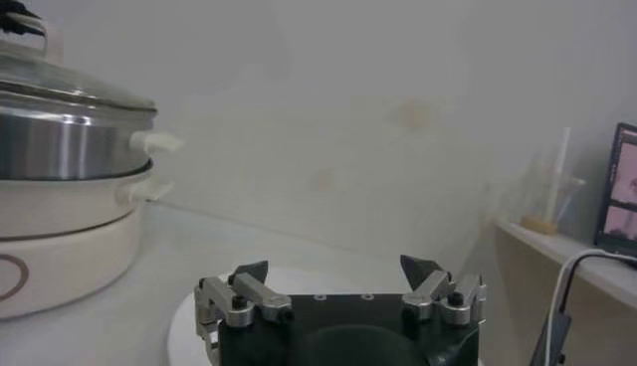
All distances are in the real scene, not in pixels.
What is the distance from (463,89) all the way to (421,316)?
0.650 metres

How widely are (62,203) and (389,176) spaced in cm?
57.0

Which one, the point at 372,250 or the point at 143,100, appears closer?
the point at 143,100

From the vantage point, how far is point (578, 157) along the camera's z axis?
72.4 cm

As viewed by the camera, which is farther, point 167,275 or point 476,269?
point 476,269

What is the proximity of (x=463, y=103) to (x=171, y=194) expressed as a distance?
25.75 inches

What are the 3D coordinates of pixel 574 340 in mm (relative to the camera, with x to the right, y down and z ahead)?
(506, 302, 647)

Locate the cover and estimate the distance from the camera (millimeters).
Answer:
(69, 86), 301 millimeters

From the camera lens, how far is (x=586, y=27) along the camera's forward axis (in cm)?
66.9

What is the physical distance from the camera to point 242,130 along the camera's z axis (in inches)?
27.05

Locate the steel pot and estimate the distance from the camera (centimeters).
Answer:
[59,139], 29.8 centimeters

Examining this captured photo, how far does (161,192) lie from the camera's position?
409mm

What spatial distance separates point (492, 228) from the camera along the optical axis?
0.758 m

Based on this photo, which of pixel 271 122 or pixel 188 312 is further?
pixel 271 122

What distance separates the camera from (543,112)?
702 mm

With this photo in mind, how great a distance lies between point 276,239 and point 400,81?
419mm

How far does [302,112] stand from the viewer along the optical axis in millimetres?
682

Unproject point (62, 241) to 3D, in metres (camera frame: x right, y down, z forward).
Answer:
(-0.266, 0.054, 0.333)

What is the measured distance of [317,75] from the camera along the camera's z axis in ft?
2.188
